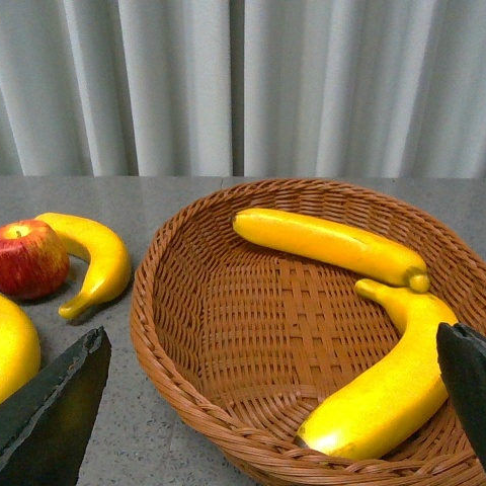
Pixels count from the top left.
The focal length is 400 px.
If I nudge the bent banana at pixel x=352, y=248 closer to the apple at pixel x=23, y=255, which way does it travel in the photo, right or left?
left
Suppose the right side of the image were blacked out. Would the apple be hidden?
no
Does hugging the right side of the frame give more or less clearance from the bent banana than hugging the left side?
less
